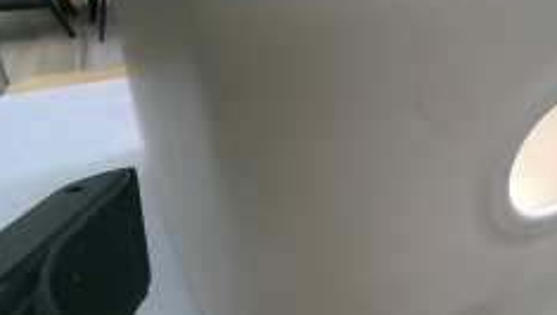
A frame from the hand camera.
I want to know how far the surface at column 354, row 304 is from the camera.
10.6 cm.
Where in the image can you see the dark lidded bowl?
This image doesn't seem to have a dark lidded bowl in it.
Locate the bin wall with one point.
column 351, row 131
